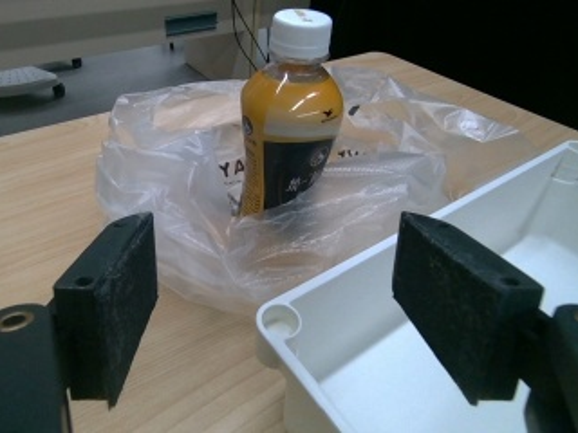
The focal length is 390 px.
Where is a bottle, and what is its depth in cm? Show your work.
Pixel: (291, 103)
Edge pixels: (242, 112), (342, 112)
Size in the image = 342 - 242 = 100 px
Physical size: about 5.3 cm
Distance = focal length * physical size / size in the image = 390 * 5.3 / 100 = 20.7 cm
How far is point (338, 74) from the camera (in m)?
0.34
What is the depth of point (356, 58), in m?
0.62
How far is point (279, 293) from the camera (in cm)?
17.7
